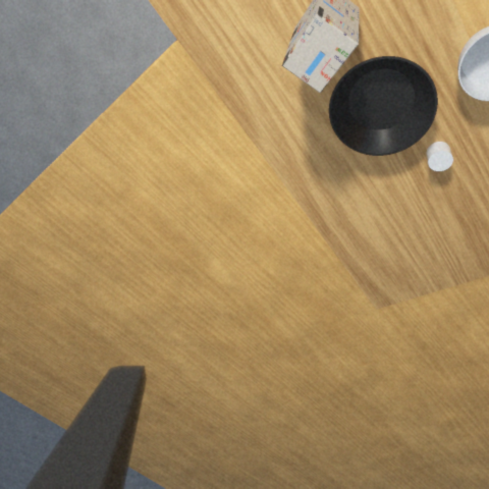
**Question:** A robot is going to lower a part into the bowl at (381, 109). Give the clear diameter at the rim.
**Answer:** About 91 mm.

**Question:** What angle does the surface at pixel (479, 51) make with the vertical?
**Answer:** About 90 deg.

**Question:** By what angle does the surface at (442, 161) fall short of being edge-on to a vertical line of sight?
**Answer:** About 90 deg.

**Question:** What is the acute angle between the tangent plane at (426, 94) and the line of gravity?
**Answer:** About 39 deg.

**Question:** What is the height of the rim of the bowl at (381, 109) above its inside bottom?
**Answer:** About 19 mm.

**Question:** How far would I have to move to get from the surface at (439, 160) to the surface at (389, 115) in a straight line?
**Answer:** About 66 mm.

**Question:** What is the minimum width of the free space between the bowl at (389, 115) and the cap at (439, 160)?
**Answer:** About 25 mm.

